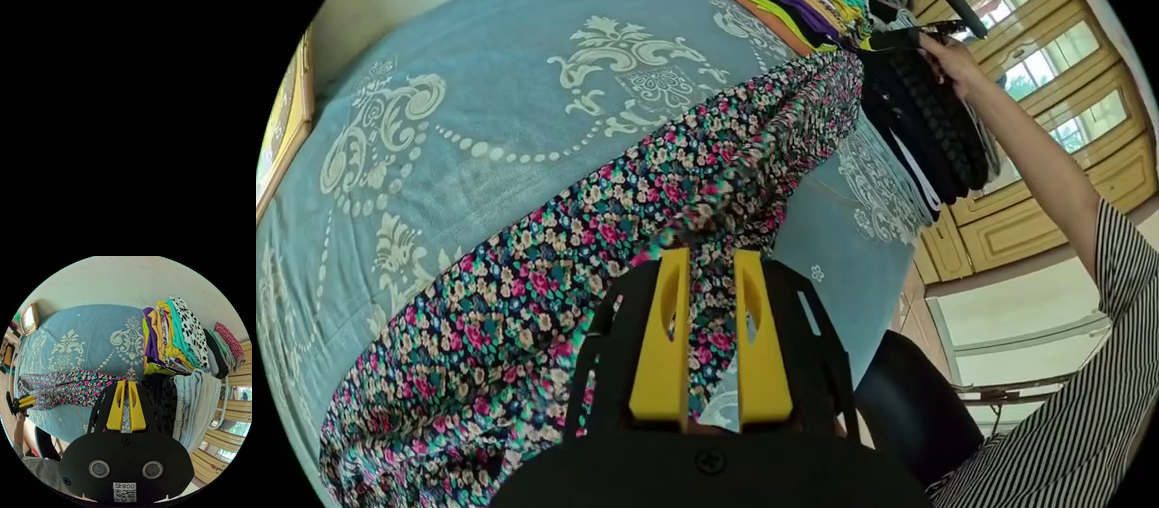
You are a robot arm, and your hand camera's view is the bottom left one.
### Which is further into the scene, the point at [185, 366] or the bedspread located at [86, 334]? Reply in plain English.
Between the point at [185, 366] and the bedspread located at [86, 334], the one lying at greater depth is the bedspread located at [86, 334].

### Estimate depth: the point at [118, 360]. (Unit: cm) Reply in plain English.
From the lens, the point at [118, 360] is about 41.5 cm away.

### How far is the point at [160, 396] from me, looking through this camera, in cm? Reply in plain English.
The range from the camera to the point at [160, 396] is 26.9 cm.

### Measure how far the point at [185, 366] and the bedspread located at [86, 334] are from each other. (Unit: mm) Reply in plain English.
The estimated distance from the bedspread located at [86, 334] to the point at [185, 366] is 587 mm.

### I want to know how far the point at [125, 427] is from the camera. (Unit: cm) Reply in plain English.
Along the camera's viewing axis, the point at [125, 427] is 42.1 cm out.

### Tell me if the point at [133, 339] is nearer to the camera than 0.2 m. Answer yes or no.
no

